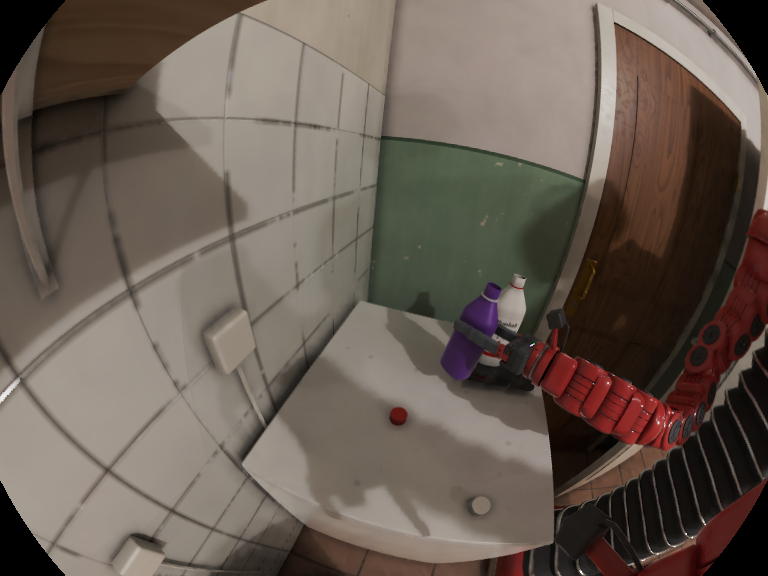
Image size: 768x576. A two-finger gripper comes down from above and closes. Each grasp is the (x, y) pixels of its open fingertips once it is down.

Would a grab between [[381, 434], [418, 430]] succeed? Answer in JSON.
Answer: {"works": false, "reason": "misses"}

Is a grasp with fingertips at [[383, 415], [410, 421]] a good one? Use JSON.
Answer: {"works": true}

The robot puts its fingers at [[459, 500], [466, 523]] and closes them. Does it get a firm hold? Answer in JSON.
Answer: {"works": false, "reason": "slips"}

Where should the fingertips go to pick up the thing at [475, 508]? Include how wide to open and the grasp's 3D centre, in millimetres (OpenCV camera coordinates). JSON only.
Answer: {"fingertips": [[469, 495], [484, 519]], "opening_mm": 53, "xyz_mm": [155, 364, 300]}

